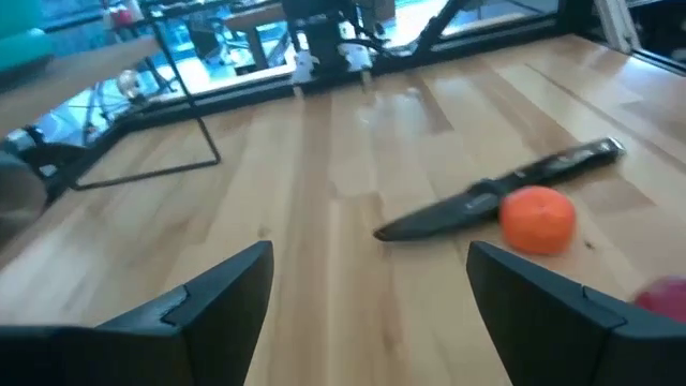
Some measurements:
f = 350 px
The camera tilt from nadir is 55°.
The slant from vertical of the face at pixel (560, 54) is 90°.
